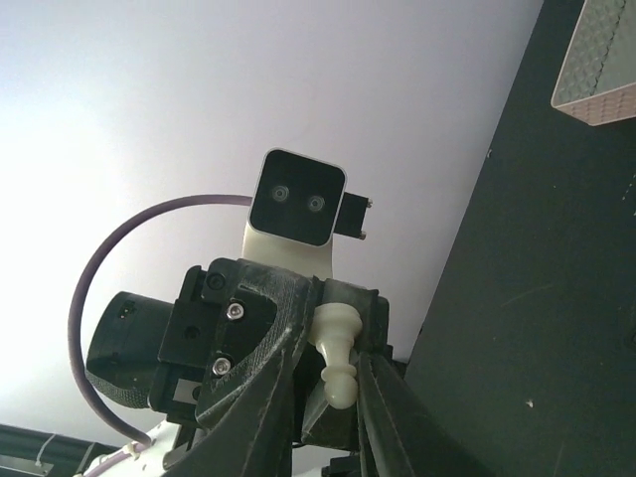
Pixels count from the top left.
Q1. Can you see whether pixel (x=29, y=183) or pixel (x=244, y=268) is farther from the camera?
A1. pixel (x=29, y=183)

Q2. need distance pixel (x=87, y=108) to pixel (x=244, y=268)
A2. approx. 58.5 cm

Q3. Of pixel (x=87, y=108) and pixel (x=136, y=307), which has the smaller depth?
A3. pixel (x=136, y=307)

Q4. Is pixel (x=44, y=38) at a shallower depth than pixel (x=556, y=287)? Reply YES or NO.
A4. NO

